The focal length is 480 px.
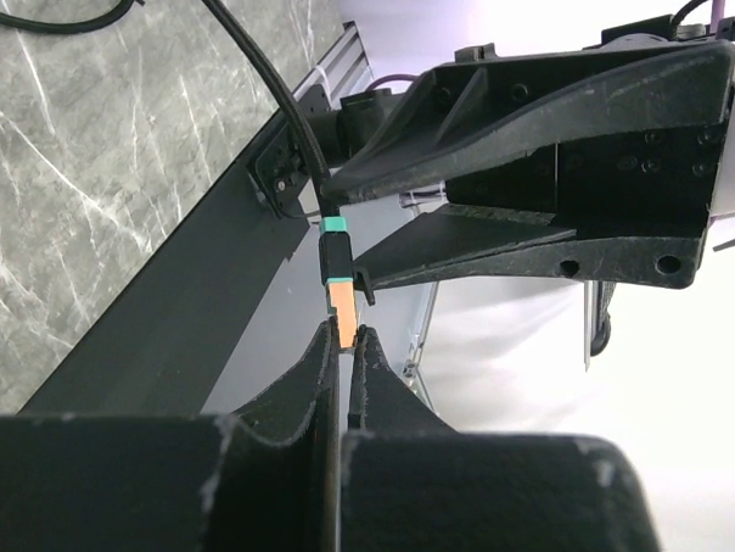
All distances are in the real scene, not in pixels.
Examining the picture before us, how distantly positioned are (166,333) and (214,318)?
5.4 cm

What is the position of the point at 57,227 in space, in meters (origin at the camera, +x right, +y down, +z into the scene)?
(-0.194, -0.030, 0.297)

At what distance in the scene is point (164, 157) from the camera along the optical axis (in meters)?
0.378

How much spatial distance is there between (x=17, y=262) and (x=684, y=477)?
144.6 cm

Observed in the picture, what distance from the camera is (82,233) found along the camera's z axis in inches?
12.25

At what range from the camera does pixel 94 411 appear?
0.309m

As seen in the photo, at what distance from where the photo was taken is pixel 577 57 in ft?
0.505

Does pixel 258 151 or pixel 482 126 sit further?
pixel 258 151

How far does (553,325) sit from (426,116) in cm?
103.1

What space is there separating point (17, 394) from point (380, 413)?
282mm

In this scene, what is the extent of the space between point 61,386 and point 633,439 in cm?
127.9

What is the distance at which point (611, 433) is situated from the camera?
47.00 inches

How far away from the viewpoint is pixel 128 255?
0.343m

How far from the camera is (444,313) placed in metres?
1.200

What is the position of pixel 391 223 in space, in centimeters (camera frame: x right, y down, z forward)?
(4.2, -9.1, 83.5)

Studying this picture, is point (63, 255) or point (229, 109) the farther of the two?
point (229, 109)

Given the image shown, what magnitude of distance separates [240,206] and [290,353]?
0.562 feet

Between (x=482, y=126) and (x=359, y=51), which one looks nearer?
(x=482, y=126)

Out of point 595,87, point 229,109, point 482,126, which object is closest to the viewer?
point 595,87

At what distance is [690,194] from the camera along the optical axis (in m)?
0.159

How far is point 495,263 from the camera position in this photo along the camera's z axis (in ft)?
0.545

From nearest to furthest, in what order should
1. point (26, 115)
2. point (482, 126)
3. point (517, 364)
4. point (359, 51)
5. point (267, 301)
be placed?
point (482, 126)
point (26, 115)
point (267, 301)
point (359, 51)
point (517, 364)

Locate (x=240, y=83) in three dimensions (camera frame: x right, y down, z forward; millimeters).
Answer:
(-125, -189, 469)
